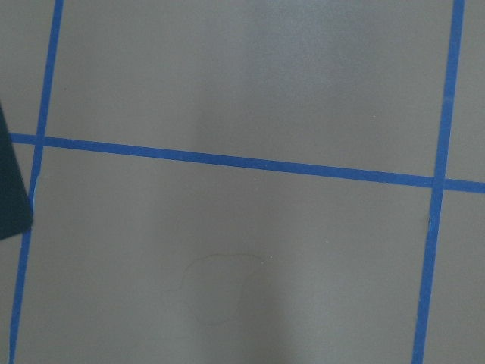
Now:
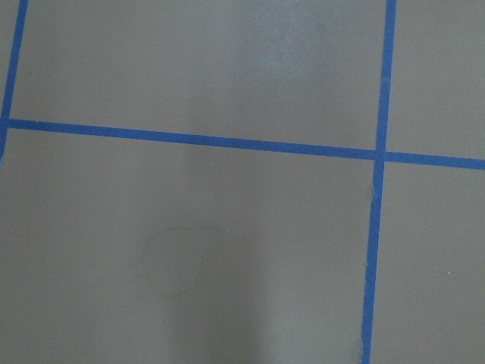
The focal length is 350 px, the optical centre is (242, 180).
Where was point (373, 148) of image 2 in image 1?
[432, 174]
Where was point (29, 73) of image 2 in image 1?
[65, 89]
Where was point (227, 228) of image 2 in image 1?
[271, 256]
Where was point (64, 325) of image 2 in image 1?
[103, 348]
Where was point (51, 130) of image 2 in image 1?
[87, 149]
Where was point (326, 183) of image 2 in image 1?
[378, 212]
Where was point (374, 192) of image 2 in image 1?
[431, 222]
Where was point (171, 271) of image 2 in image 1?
[212, 298]
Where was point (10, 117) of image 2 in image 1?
[46, 134]
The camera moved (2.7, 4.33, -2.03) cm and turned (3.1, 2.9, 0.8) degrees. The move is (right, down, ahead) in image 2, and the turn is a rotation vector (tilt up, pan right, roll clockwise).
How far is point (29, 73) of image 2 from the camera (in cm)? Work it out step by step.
Same point in image 1: (65, 89)
Lens distortion: small
With the camera's turn undone = (65, 89) rotated by (-3.1, -2.9, -0.8) degrees = (43, 109)
Parallax in y = 109 - 73 = 36 px
Pixels from centre = 109 - 180 = -71 px
Depth = (focal length * move down - pixels from centre * move ahead) / parallax = (350 * 4.33 - (-71) * (-2.03)) / 36 = (1515.5 - 144.13) / 36 = 1371.37 / 36 = 38.1 cm
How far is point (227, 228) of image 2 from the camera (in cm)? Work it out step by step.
Same point in image 1: (271, 256)
Lens distortion: small
With the camera's turn undone = (271, 256) rotated by (-3.1, -2.9, -0.8) degrees = (255, 276)
Parallax in y = 276 - 228 = 48 px
Pixels from centre = 276 - 180 = 96 px
Depth = (focal length * move down - pixels from centre * move ahead) / parallax = (350 * 4.33 - 96 * (-2.03)) / 48 = (1515.5 - (-194.88)) / 48 = 1710.38 / 48 = 35.6 cm
